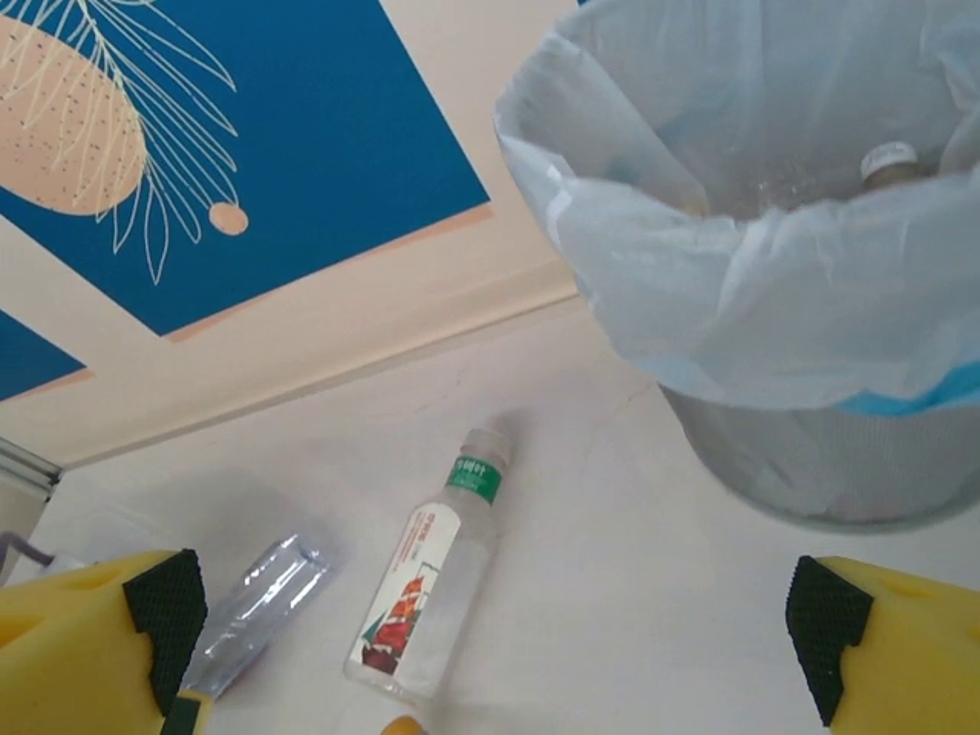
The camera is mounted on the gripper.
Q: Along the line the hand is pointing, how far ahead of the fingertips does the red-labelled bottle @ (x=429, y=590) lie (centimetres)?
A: Approximately 22.4 centimetres.
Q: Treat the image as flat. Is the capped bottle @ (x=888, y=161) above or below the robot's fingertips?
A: The capped bottle @ (x=888, y=161) appears above the robot's fingertips in the image.
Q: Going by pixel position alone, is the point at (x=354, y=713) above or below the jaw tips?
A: In the image, the point at (x=354, y=713) is below the jaw tips.
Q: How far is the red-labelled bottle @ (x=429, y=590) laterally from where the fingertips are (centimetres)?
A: Just about 4.2 centimetres to the left.
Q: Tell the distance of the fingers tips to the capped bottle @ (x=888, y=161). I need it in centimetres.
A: Approximately 39.6 centimetres.
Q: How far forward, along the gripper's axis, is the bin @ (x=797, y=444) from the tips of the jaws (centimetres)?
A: About 17.5 centimetres, forward only.
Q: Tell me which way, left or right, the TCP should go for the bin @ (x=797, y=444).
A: I'm going with right.
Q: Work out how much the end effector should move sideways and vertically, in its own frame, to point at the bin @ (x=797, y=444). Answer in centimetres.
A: It's 14.7 centimetres to the right and 9.1 centimetres down in the gripper's frame.
